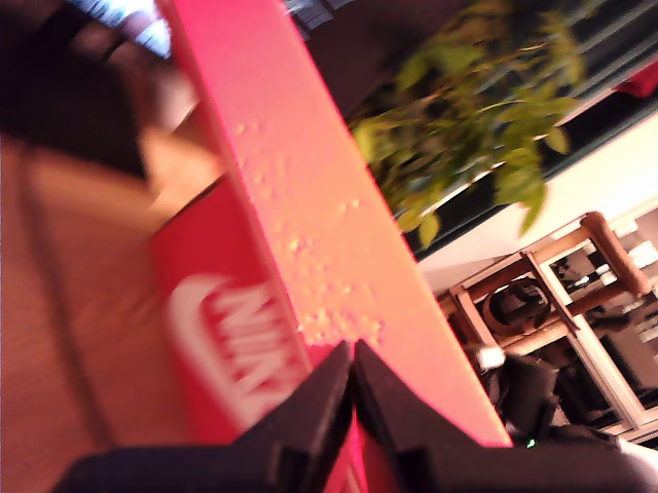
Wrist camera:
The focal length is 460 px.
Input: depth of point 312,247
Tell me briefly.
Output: Close to 14.4 centimetres.
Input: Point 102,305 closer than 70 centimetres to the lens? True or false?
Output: True
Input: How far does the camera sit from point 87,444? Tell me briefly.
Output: Point 87,444 sits about 33.5 centimetres away.
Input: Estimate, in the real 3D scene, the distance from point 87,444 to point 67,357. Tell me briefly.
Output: roughly 6.8 centimetres
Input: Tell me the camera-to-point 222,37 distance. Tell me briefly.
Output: Somewhere near 17.4 centimetres.
